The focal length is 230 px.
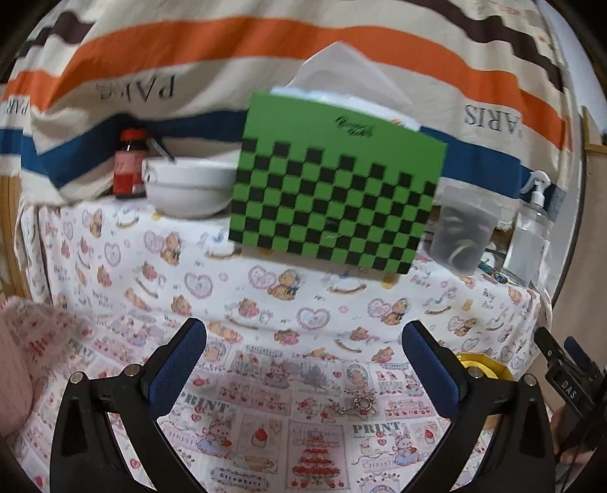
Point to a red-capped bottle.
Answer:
(128, 167)

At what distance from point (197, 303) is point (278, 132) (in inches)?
7.94

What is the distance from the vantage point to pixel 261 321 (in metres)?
0.253

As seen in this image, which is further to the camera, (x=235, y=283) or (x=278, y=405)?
(x=235, y=283)

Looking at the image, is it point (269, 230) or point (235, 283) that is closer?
point (269, 230)

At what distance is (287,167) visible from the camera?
175mm

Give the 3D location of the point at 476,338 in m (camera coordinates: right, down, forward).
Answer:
(0.273, 0.133, 0.272)

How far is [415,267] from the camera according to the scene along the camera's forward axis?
0.783ft

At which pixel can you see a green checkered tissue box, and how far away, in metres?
(334, 189), 0.181 metres

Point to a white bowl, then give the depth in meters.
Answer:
(188, 186), 0.195 meters

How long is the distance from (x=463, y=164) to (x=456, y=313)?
0.727 feet

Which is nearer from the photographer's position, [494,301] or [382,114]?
[382,114]

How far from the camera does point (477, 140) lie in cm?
24.9

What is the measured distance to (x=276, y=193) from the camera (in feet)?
0.600

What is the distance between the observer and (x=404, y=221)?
0.191 metres

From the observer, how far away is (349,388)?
0.232m

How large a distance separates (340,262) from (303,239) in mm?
39

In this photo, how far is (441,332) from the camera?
0.264 metres

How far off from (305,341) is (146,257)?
0.707 feet

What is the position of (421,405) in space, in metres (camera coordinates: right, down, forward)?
(0.144, 0.184, 0.208)
